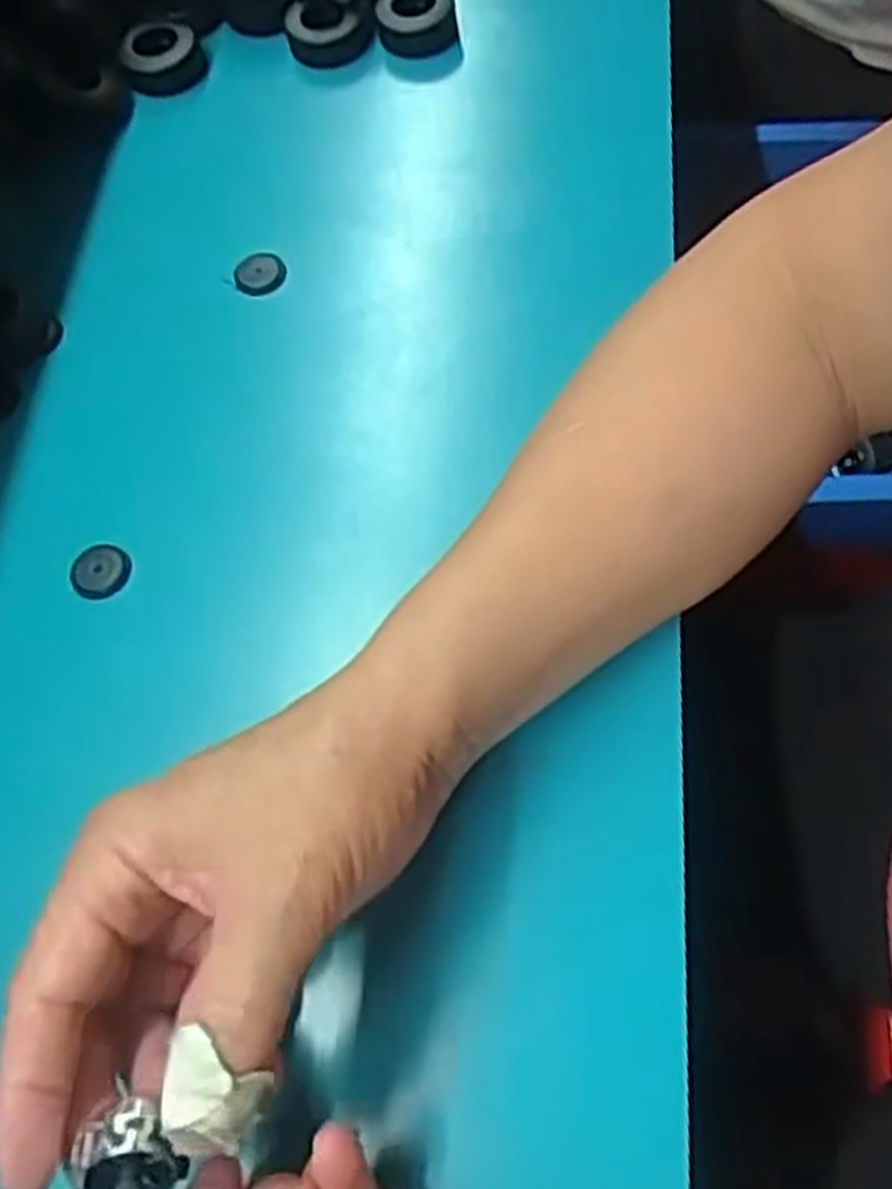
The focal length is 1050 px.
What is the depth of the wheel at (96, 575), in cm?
38.2
